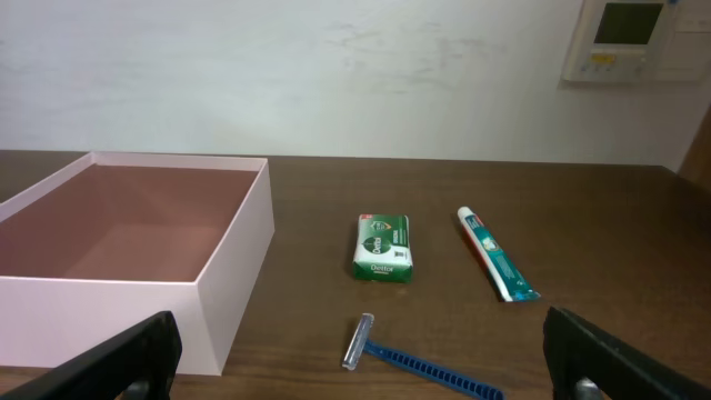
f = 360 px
**What's the horizontal offset of the toothpaste tube at (514, 289) from the tool tip in this view (mm)? Just the number. Use signs: + is left.**
-151

**Does the green soap pack sit on the left-hand side of the gripper in this picture?**
No.

**how far from the blue razor are the gripper tips right now
Measure in mm. Just the number.**
202

**For this image, determine the depth of the toothpaste tube at (514, 289). Measure in mm. Just the number.**
336

